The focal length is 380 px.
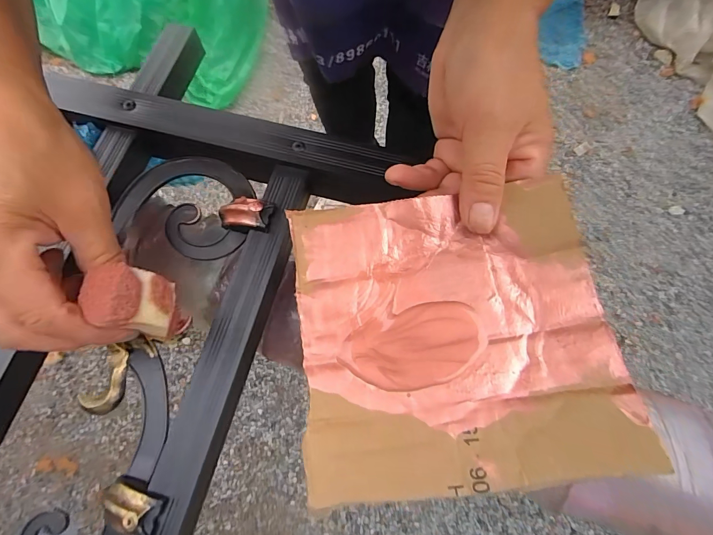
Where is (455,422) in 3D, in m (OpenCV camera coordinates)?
(0.049, 0.077, 0.187)

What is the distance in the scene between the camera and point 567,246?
198 millimetres

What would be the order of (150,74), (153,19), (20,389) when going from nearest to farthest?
(20,389) < (150,74) < (153,19)

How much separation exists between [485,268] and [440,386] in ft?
0.224

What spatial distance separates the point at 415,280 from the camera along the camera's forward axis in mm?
216

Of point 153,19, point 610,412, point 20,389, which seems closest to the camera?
point 610,412

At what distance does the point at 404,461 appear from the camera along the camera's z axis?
0.181 meters

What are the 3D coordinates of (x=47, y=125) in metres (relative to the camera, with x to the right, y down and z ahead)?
(-0.155, -0.072, 0.190)

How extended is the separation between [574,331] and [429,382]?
3.03 inches

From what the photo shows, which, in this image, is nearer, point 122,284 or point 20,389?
point 122,284

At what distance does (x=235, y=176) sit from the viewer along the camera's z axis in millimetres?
279

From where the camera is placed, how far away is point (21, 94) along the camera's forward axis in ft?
0.608

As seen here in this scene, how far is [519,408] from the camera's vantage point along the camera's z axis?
184 mm

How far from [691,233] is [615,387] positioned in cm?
104.5

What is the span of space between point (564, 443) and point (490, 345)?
0.053 m

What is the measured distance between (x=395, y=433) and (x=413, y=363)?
0.035 meters

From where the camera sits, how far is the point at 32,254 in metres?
0.178

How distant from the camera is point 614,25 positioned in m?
1.077

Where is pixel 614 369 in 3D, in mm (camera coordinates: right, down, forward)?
(121, 48, 177)

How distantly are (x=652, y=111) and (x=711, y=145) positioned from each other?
0.162 metres

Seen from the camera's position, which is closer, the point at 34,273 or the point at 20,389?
the point at 34,273

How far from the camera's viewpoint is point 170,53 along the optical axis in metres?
0.311

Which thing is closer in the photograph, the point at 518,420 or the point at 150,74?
the point at 518,420
